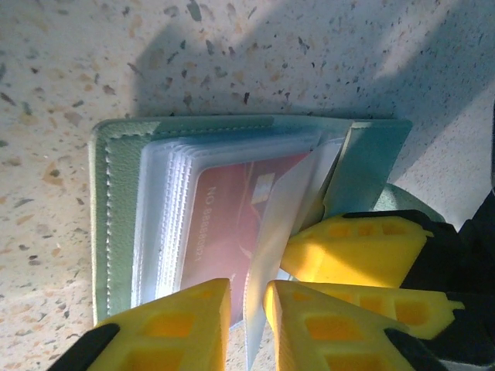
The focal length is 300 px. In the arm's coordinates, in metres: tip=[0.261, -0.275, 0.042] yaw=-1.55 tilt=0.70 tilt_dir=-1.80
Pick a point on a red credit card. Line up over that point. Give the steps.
Red credit card: pixel (232, 224)
Spot straight below the gripper: (218, 259)
Gap right in the picture: about 0.007 m
Gap up in the picture: about 0.013 m
Picture right, in the arm's axes = (cos(yaw), sin(yaw)) = (cos(-1.55), sin(-1.55)) = (0.021, -1.000)
Picture up, in the arm's axes = (-sin(yaw), cos(yaw)) = (1.000, 0.021)
Move = gap right * picture right + gap up * picture up = 0.007 * (0.021, -1.000) + 0.013 * (1.000, 0.021) = (0.013, -0.007) m
Goal = tip + move = (0.261, -0.275) + (0.013, -0.007) = (0.274, -0.282) m
Length of the move = sqrt(0.013^2 + (-0.007)^2) = 0.015 m
Lined up before the move (within 0.02 m)? 0.015 < 0.02, so yes
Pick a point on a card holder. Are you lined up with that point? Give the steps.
Card holder: pixel (116, 216)
Spot straight below the gripper: (218, 259)
Gap right in the picture: about -0.025 m
Gap up in the picture: about 0.030 m
Picture right, in the arm's axes = (cos(yaw), sin(yaw)) = (cos(-1.55), sin(-1.55)) = (0.021, -1.000)
Picture up, in the arm's axes = (-sin(yaw), cos(yaw)) = (1.000, 0.021)
Move = gap right * picture right + gap up * picture up = -0.025 * (0.021, -1.000) + 0.030 * (1.000, 0.021) = (0.029, 0.026) m
Goal = tip + move = (0.261, -0.275) + (0.029, 0.026) = (0.290, -0.249) m
Length of the move = sqrt(0.029^2 + 0.026^2) = 0.039 m
Lined up (within 0.02 m)? 0.039 >= 0.02, so no
